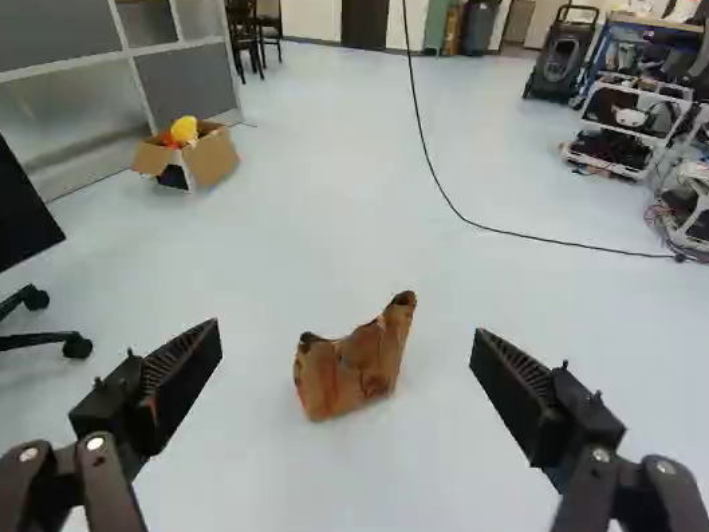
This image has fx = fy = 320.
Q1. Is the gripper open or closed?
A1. The gripper is open.

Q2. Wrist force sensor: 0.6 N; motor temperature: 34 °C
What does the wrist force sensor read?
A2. The wrist force sensor reads 0.6 N.

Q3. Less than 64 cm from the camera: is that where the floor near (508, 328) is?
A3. No

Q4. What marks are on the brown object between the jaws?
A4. Dark patches and reddish-brown streaks

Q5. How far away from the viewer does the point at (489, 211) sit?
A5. 193 cm

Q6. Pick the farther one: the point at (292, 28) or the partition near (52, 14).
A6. The point at (292, 28)

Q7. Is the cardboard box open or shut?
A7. Open

